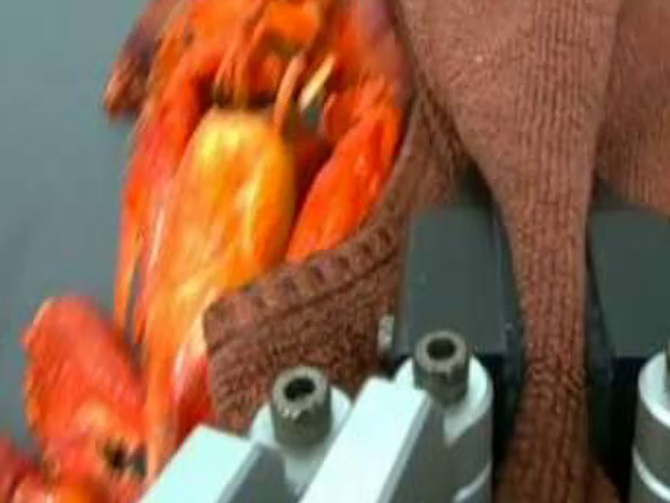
**Where along the depth axis is pixel (126, 0), counting from the camera in centimetres?**
About 24.4 centimetres

**Next, the distance between pixel (415, 235) and pixel (22, 52). In centimetres, please.**
About 17.0 centimetres

**Tell me the distance between the camera and pixel (22, 52). In centimetres, please.**
About 23.6 centimetres

**How far from pixel (236, 35) is pixel (203, 266) in centimetres?**
About 4.4 centimetres

**Guess how far pixel (203, 266) is from the lens. In centimetres, please.**
About 13.1 centimetres

**From the camera's point of view, is pixel (390, 18) or pixel (415, 235) farther away?**
Pixel (390, 18)

